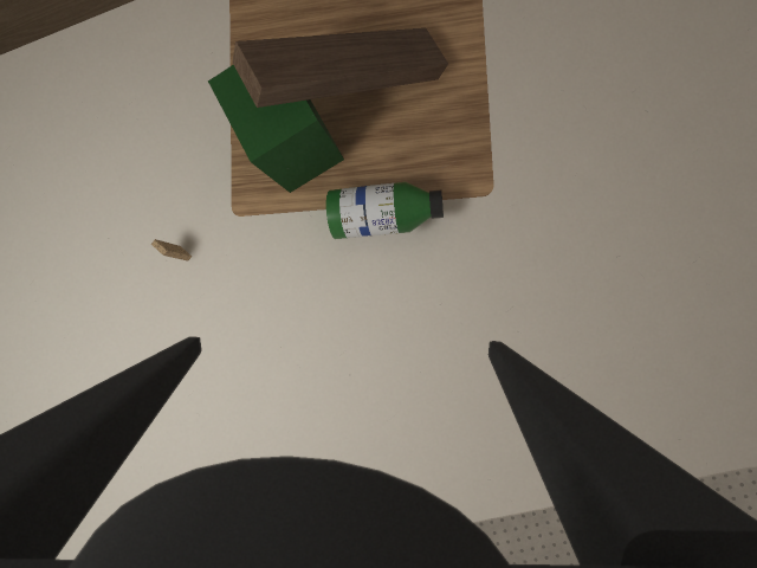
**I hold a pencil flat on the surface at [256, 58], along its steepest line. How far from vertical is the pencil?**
52 degrees

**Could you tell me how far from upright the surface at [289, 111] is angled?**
90 degrees

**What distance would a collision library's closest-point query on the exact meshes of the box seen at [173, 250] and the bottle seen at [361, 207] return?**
18.9 cm

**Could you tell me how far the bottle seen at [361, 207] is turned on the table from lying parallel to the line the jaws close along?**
4 degrees

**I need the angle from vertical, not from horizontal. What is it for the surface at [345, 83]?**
1 degree

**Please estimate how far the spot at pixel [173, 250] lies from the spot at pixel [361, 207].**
23.2 cm

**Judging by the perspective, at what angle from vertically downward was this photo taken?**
11 degrees

